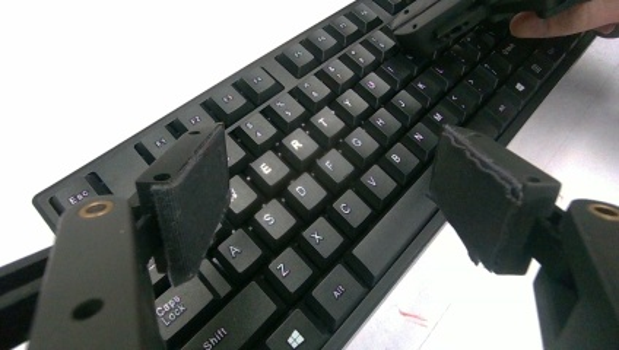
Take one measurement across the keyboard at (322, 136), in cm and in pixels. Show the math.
True size ≈ 13.0 cm
Edge pixels: (270, 52), (405, 269)
Apparent size = √((405 − 270)² + (269 − 52)²) = 256 px
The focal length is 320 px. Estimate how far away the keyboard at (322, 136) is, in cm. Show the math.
Depth = focal length × true size ÷ apparent size = 320 × 13.0 ÷ 256 = 16.2 cm
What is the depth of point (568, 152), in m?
0.197
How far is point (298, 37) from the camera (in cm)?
18.2
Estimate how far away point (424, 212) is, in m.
0.147
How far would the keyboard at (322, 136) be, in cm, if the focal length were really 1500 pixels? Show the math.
Depth = focal length × true size ÷ apparent size = 1500 × 13.0 ÷ 256 = 76.2 cm
